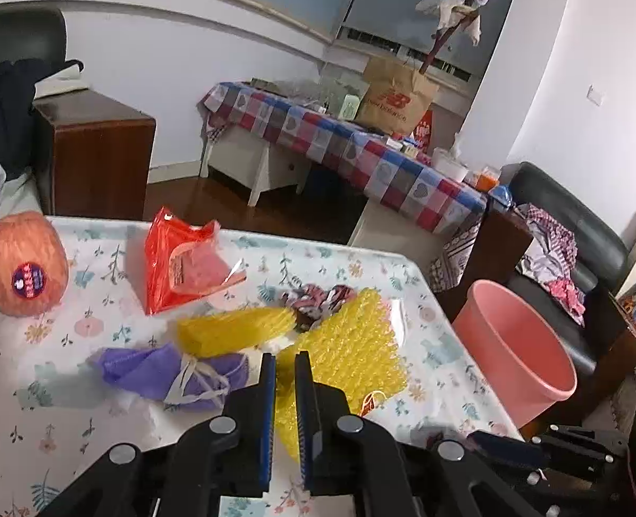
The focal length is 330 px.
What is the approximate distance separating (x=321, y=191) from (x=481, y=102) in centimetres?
103.6

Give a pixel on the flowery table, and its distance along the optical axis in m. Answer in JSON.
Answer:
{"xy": [25, 397], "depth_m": 0.127}

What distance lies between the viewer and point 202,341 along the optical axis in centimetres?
19.3

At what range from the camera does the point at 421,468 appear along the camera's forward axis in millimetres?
64

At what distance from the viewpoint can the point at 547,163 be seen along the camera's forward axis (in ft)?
4.407

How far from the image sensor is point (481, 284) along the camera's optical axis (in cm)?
43.8

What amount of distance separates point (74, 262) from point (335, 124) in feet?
3.683

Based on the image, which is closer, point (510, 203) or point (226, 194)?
point (510, 203)

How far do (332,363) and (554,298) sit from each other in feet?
4.279

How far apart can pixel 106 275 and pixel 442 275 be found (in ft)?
3.455

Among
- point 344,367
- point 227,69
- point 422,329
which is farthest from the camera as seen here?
point 227,69

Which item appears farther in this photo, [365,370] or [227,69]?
[227,69]

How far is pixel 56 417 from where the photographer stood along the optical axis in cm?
13.0

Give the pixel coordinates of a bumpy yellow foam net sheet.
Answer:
(352, 344)

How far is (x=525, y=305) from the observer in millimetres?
460

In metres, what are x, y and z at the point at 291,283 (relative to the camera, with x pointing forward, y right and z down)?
(0.330, -0.027, 0.026)

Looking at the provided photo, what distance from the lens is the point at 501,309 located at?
0.475 meters

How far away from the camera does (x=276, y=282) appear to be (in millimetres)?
322

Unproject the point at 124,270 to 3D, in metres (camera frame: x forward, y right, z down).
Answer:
(0.253, -0.172, 0.008)
